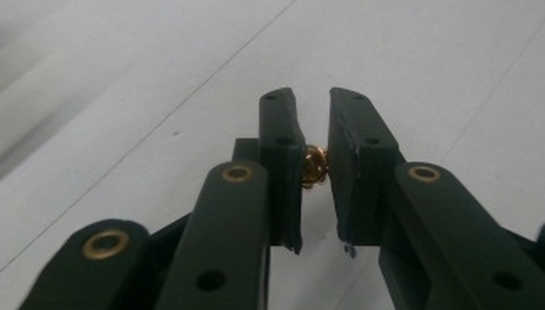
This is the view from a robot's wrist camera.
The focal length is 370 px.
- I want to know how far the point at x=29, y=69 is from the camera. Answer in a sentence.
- The depth of the point at x=29, y=69 is 165 millimetres.
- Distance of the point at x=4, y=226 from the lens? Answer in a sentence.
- From the lens, the point at x=4, y=226 is about 133 millimetres away.
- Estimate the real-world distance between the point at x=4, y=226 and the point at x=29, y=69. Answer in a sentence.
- The straight-line distance between the point at x=4, y=226 and the point at x=29, y=69 is 72 millimetres.
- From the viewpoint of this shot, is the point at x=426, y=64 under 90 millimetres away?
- no
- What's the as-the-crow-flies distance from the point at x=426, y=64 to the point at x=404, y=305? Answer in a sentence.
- In the real scene, the point at x=426, y=64 and the point at x=404, y=305 are separated by 104 millimetres, point to point.
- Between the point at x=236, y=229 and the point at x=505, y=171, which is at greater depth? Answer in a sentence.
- Checking the point at x=236, y=229 against the point at x=505, y=171, the farther from the camera turns out to be the point at x=505, y=171.
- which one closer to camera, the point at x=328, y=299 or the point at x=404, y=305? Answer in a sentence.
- Of the two, the point at x=328, y=299 and the point at x=404, y=305, the one nearest the camera is the point at x=404, y=305.
